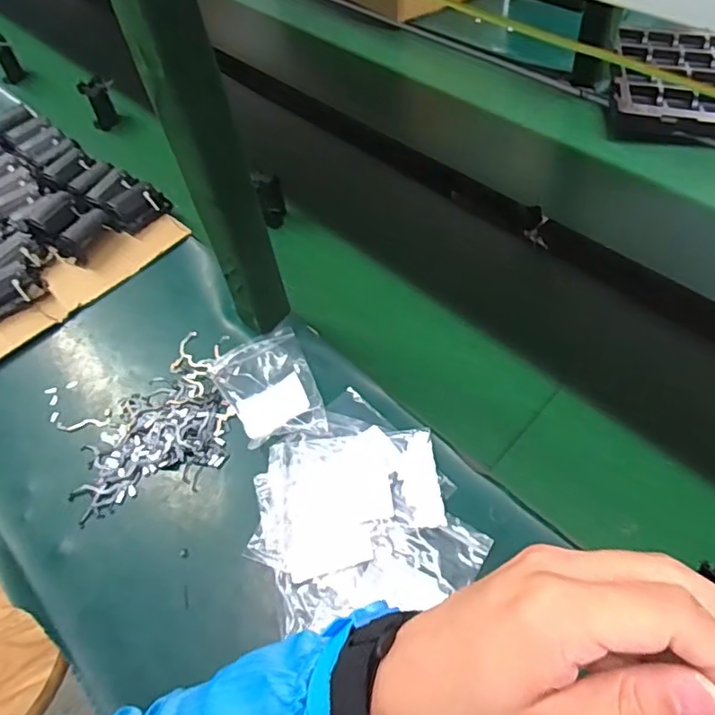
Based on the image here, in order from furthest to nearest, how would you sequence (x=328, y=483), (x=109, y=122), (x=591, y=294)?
(x=109, y=122), (x=591, y=294), (x=328, y=483)

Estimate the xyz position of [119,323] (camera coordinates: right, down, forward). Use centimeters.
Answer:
(-27.2, -4.1, 68.7)

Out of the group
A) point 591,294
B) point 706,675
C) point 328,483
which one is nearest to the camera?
point 706,675

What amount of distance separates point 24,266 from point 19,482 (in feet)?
0.865

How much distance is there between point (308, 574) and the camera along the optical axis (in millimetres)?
489

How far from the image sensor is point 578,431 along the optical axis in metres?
0.548

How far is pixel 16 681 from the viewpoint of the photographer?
756 mm

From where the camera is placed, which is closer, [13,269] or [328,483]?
[328,483]

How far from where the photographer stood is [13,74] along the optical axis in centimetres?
102.0

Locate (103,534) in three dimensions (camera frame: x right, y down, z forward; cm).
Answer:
(-22.4, 15.7, 54.3)

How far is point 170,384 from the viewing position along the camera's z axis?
623 mm

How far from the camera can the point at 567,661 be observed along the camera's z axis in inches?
7.86

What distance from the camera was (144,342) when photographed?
26.06 inches

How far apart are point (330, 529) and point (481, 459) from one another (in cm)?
15.2

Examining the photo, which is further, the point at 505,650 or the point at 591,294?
the point at 591,294

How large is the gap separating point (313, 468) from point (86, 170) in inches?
21.29

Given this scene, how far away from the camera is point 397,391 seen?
1.911ft

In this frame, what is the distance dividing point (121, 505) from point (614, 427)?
1.560 feet

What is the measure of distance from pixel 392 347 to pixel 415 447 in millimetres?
127

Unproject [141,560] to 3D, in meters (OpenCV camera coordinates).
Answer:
(-0.183, 0.174, 0.521)

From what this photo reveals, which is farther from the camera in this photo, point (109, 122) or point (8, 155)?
point (109, 122)

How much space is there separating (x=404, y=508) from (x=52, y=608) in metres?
0.301

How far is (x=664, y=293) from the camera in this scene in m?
0.646
